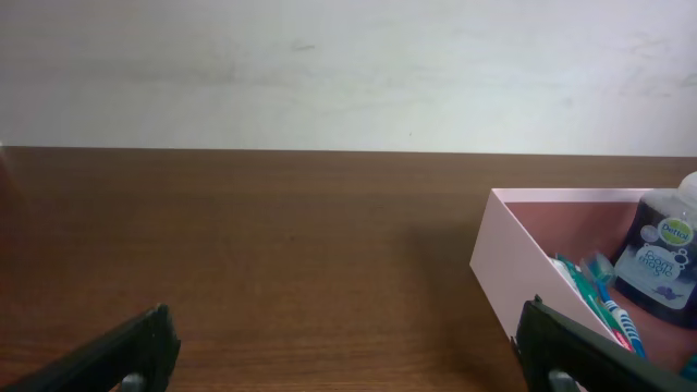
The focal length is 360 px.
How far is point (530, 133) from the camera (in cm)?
63.1
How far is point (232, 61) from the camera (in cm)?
55.2
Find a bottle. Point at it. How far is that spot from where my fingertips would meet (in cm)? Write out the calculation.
Where the fingertips would meet: at (344, 322), depth ≈ 9.5 cm
Bottle: at (657, 260), depth ≈ 29.9 cm
Ahead = object depth - fingertip depth = 29.9 - 9.5 = 20.4 cm
Right of the fingertips ≈ 26.6 cm
Down from the fingertips ≈ 2.1 cm
Straight-line distance = √(ahead² + right² + down²) = √(20.4² + 26.6² + 2.1²) = 33.6 cm
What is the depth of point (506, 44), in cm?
55.5
